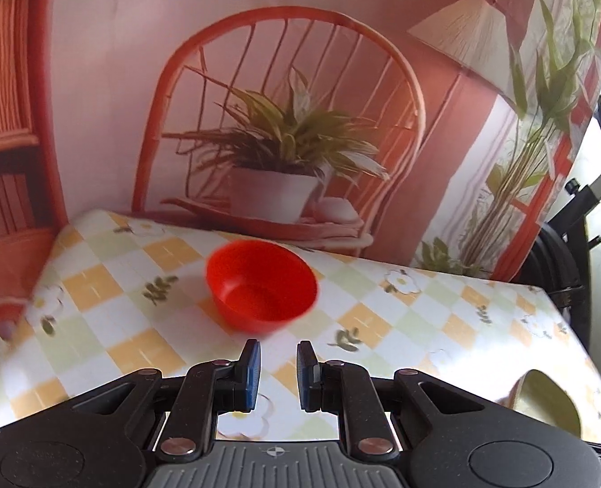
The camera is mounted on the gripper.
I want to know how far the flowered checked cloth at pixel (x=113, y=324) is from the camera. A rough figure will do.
29 centimetres, roughly.

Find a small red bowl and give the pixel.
(x=263, y=286)

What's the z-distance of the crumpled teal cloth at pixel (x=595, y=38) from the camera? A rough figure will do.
This image doesn't seem to have a crumpled teal cloth in it.

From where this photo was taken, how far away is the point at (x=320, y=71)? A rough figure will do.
Close to 39 centimetres.

